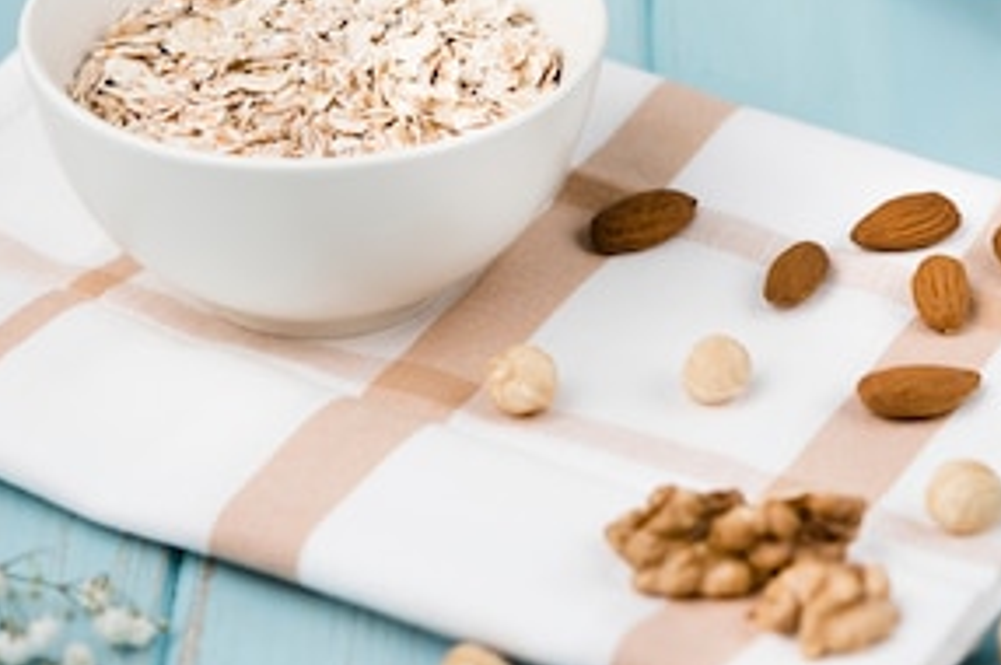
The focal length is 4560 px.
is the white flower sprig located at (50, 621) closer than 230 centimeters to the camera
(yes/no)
yes
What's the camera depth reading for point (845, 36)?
115 centimeters
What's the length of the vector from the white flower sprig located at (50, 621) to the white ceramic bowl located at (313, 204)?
10 centimeters
